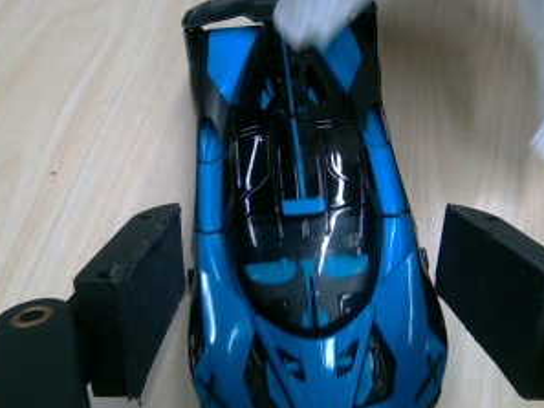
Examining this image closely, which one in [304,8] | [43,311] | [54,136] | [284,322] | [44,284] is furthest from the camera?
[54,136]

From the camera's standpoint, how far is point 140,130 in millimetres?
159

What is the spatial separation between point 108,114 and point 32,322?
118 millimetres

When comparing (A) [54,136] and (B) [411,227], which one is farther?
(A) [54,136]

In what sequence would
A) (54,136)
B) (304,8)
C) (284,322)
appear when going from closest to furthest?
(284,322), (304,8), (54,136)

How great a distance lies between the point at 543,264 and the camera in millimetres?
67

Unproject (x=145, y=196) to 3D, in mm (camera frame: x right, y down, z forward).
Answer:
(-46, -3, 147)

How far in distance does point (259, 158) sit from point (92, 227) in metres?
0.077

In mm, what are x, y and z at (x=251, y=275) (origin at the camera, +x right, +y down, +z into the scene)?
(-5, 16, 90)

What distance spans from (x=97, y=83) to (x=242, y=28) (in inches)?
3.22

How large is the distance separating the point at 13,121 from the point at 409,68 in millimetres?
166

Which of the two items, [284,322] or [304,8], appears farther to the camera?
[304,8]

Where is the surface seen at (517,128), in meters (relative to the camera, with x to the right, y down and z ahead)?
(0.095, -0.029, 0.152)

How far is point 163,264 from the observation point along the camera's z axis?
0.086m

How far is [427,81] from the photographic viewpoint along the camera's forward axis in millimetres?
164

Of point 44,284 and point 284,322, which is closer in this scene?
point 284,322

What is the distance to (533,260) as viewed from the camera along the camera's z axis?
6.8cm

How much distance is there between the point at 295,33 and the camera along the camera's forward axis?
0.111 meters

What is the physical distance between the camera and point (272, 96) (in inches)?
4.21

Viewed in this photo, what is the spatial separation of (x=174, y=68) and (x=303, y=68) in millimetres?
83

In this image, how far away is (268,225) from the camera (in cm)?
9.3

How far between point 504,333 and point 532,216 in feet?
0.265

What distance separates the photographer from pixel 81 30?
185 millimetres
